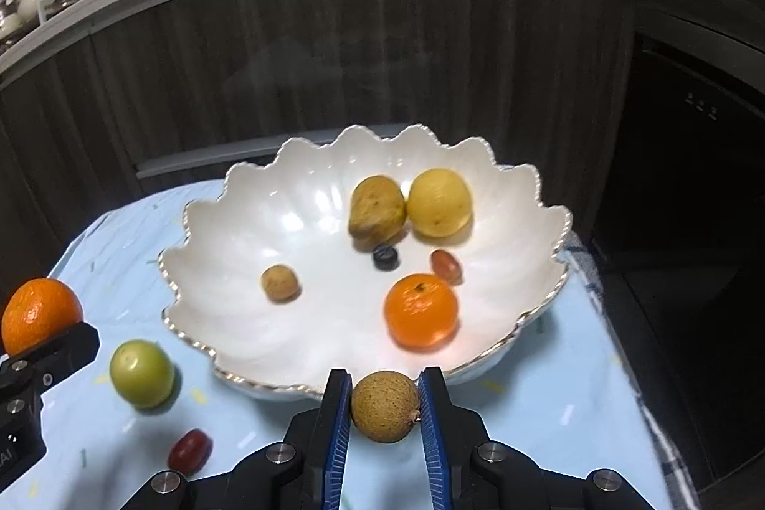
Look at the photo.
Seen from the wrist camera, is moving the yellow fruit seen at 438,208 toward the bowl seen at 283,211 a move to the right or to the left? -> left
Work out the camera-relative left/right, up/down and forward/back move that takes the blueberry seen at 386,258 to the spot where the yellow fruit seen at 438,208 is. I need it in centimetres. Count right and down and forward as positive. -> (4.0, -3.9, -0.4)
In the robot's view, is the yellow fruit seen at 438,208 wider than 4 cm? True or false? -> True
